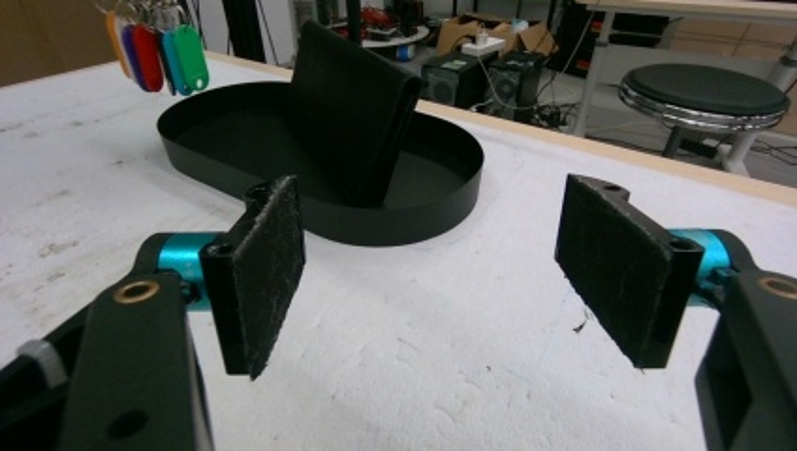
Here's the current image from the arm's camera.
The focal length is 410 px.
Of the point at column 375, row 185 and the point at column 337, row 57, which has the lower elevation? The point at column 375, row 185
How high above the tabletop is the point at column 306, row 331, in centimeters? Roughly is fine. 0 cm
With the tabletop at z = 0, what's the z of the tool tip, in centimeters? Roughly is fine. 10 cm
